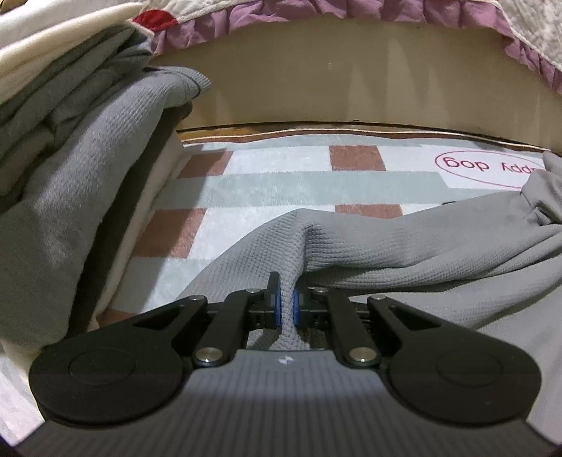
How much distance separates the camera from the spot at pixel (x=397, y=40)? ~28.5cm
Find the distance between the spot at pixel (x=123, y=257) and the camera. ~21.6cm
In terms of distance to the camera, which is greater: the spot at pixel (x=328, y=85) or the spot at pixel (x=391, y=168)? the spot at pixel (x=328, y=85)
Camera distance of the spot at pixel (x=410, y=147)? ~35.0cm
Depth estimate for the spot at pixel (x=220, y=319), please. ~8.2cm
From this vantage point, how far off is the spot at pixel (x=461, y=298)? ~14.4cm
How far is the spot at pixel (x=461, y=298) from the spot at pixel (x=123, y=257)? ~27.9cm
